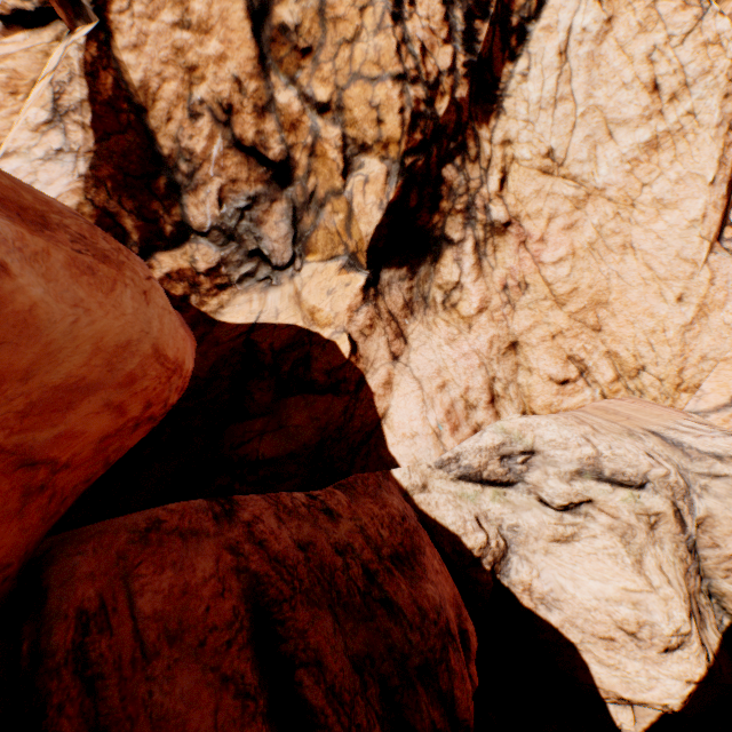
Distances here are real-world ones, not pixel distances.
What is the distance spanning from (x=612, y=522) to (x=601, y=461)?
1.38m

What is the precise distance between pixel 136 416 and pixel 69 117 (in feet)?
39.6

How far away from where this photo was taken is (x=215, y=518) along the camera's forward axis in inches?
248

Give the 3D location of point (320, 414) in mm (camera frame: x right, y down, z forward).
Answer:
(-1298, 1397, 10516)

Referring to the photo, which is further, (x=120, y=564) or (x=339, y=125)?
(x=339, y=125)

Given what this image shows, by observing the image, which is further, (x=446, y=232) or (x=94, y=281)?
(x=446, y=232)

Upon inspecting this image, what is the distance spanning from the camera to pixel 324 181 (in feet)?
40.9

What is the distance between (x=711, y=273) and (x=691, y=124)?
5.71 m

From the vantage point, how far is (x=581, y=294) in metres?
13.1

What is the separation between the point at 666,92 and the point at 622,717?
19.8 metres

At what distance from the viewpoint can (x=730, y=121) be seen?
45.3ft

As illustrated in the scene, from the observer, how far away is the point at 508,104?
13.2 meters

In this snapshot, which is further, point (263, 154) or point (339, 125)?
point (263, 154)

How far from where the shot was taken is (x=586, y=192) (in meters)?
13.7

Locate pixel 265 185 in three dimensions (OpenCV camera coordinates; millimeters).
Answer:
(-3696, -6652, 13516)

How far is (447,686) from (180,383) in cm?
660

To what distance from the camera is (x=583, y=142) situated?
44.7ft

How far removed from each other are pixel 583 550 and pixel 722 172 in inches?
597

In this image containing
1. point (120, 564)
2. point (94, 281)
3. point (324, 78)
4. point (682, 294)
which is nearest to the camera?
point (94, 281)

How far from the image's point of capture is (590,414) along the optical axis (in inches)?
400

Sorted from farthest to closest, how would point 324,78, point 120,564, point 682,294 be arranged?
point 682,294 → point 324,78 → point 120,564

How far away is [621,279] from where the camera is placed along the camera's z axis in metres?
13.3

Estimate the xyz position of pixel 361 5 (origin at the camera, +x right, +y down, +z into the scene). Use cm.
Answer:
(-12, -1059, 1074)
